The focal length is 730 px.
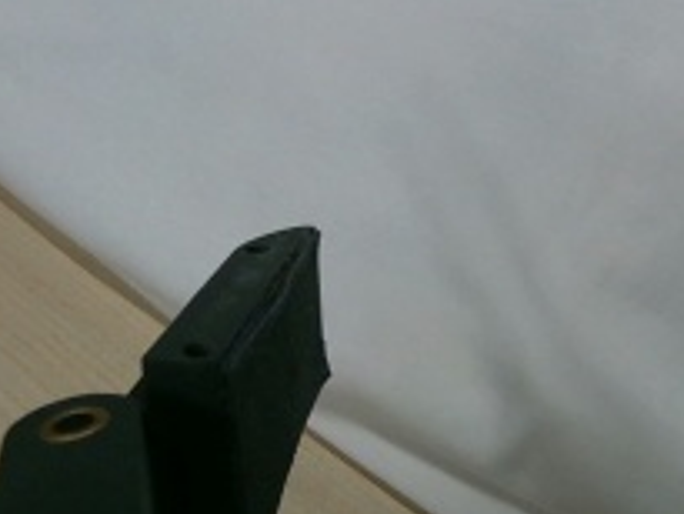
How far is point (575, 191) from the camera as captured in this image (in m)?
0.165

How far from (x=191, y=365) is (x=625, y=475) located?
97 millimetres

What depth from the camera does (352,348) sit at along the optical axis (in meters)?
0.156

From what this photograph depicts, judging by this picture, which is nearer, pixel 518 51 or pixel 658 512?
pixel 658 512

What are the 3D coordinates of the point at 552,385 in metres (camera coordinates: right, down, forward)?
(0.043, 0.026, 0.144)

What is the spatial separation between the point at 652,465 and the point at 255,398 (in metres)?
0.092

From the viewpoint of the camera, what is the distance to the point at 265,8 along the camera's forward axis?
21.1cm

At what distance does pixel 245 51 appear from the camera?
0.669ft

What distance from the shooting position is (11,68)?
21.4 centimetres

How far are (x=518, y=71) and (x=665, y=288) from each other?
2.81 inches

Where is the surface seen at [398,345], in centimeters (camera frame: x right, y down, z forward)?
(1.3, 1.9, 15.4)

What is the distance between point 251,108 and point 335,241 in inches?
1.86

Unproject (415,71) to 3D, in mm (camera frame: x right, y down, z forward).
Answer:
(20, -50, 192)

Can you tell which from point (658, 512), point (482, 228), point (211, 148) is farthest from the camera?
point (211, 148)

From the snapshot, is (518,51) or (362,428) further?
(518,51)

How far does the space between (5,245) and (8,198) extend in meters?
0.015

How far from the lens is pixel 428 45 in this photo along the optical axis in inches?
7.72

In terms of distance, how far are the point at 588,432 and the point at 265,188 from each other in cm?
9.4

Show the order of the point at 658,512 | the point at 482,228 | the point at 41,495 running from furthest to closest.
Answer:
the point at 482,228, the point at 658,512, the point at 41,495

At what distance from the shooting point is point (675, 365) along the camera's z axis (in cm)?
14.1

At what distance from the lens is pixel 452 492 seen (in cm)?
13.7

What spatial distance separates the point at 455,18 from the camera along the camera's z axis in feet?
0.655

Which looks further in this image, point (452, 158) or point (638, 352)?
point (452, 158)
